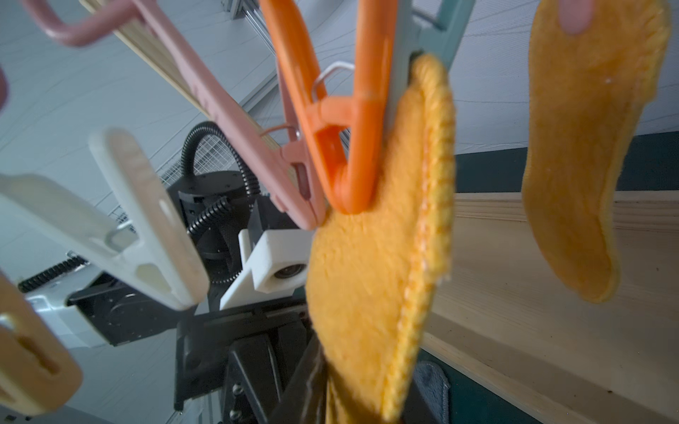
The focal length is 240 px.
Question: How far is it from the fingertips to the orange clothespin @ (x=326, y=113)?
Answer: 8 cm away.

